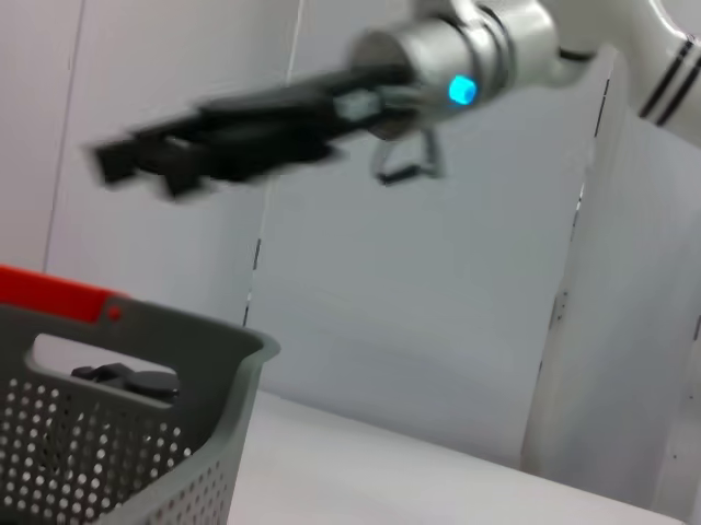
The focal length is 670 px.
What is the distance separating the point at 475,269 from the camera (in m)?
0.84

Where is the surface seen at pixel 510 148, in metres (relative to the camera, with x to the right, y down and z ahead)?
(0.204, -0.146, 0.818)

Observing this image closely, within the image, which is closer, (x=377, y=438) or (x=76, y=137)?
(x=76, y=137)

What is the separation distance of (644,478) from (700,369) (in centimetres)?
66.2

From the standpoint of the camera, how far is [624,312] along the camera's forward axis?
88.2 centimetres

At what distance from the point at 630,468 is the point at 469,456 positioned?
307 millimetres

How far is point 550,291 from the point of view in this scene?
81.8 centimetres

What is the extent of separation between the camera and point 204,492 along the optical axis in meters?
0.33

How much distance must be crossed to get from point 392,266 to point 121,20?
17.17 inches

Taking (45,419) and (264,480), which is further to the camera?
(264,480)

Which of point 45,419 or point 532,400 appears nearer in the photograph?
point 45,419

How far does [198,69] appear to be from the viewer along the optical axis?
70.2 centimetres

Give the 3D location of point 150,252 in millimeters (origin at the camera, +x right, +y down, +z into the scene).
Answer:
(-197, -15, 683)

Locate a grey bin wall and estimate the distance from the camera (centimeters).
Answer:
(122, 448), 43.4 centimeters

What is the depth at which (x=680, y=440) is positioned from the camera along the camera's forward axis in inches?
61.11

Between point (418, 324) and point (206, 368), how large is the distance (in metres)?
0.48

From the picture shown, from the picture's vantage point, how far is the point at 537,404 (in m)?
0.84

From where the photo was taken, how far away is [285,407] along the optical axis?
2.848ft
